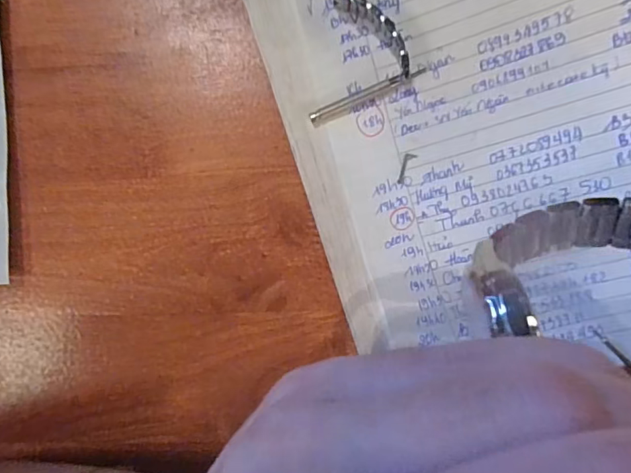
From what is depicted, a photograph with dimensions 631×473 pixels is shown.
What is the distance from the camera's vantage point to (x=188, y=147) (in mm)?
206

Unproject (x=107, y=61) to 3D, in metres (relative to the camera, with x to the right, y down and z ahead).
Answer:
(-0.093, -0.078, 0.204)

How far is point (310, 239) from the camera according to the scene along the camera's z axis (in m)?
0.21

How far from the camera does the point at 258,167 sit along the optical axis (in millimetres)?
204

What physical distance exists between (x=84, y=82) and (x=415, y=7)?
0.14 meters

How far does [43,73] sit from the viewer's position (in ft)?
0.67

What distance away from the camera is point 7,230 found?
0.668ft

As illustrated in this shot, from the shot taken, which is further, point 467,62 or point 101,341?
point 101,341

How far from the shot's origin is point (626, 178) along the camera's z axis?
7.34 inches

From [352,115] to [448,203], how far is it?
5.3 centimetres

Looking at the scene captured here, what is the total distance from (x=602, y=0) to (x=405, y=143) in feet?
0.27

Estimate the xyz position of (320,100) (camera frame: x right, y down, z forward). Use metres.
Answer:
(0.001, -0.056, 0.196)

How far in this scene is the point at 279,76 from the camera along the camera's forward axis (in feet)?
0.65

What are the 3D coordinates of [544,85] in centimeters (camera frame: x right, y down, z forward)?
(8.5, -5.6, 18.6)

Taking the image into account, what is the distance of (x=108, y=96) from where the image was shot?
0.21m

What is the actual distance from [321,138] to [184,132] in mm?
61

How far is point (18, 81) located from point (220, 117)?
0.09 meters

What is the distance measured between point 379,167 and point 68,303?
0.15 m

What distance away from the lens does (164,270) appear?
0.21 m

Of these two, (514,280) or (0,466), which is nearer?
(514,280)
